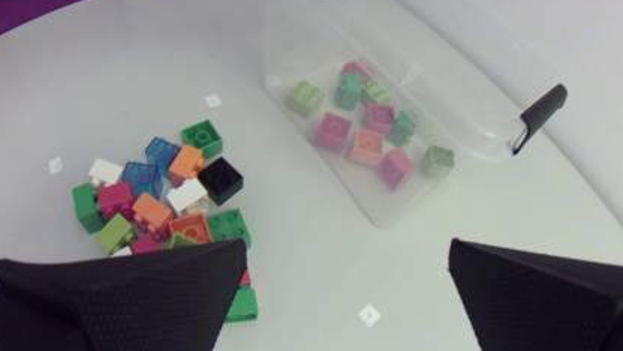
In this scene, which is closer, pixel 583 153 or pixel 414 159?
pixel 414 159

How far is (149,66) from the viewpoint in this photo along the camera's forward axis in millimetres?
391

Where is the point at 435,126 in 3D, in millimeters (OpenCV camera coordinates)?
(77, -30, 201)

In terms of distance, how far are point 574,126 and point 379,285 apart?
0.454 metres

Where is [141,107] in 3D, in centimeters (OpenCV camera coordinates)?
(-19.8, -7.5, 35.4)

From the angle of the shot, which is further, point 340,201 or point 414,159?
point 340,201

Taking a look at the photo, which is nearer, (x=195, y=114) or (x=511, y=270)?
(x=511, y=270)

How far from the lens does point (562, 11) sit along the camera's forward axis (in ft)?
1.277

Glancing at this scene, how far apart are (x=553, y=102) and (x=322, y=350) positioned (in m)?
0.267

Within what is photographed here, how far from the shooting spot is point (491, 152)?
0.570 feet

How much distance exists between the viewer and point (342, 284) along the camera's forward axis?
29.0cm

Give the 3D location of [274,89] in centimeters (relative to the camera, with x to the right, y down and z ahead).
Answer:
(-4.3, -9.7, 37.9)

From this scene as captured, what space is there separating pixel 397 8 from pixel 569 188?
1.268 feet

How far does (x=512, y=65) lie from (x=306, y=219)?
10.11 inches

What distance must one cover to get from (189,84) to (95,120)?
0.409ft

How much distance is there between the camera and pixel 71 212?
0.269 m

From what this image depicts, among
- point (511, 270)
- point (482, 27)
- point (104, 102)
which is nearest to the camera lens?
point (511, 270)

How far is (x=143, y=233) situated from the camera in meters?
0.275

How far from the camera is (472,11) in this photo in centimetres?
29.7

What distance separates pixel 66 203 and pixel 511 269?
35.4 centimetres

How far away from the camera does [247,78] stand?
1.346ft

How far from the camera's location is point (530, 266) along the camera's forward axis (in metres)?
0.057

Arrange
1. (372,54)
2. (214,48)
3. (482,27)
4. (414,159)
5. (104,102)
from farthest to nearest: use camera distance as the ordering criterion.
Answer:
1. (214,48)
2. (104,102)
3. (482,27)
4. (414,159)
5. (372,54)
